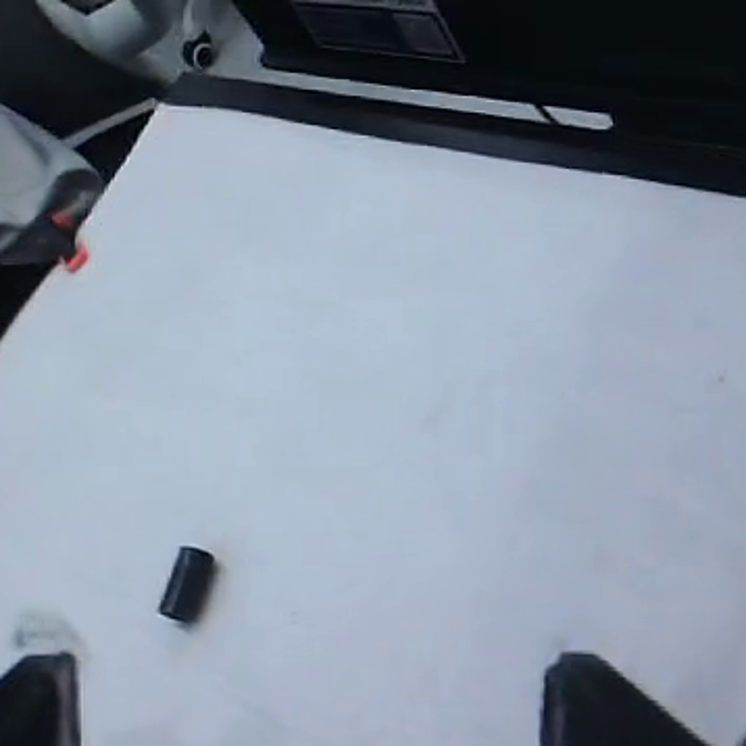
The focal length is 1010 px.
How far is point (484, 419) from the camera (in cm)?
46.4
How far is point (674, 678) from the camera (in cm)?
37.3
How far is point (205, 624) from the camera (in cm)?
49.3
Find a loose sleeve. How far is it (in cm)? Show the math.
Position in the image: (188, 586)
Opposite edges: (176, 622), (202, 551)
Span in pixels = sqrt((202 - 176)^2 + (622 - 551)^2) = 76 px
Real span: about 3.7 cm
Depth = focal length * real span / span in pixels = 1010 * 3.7 / 76 = 49.2 cm
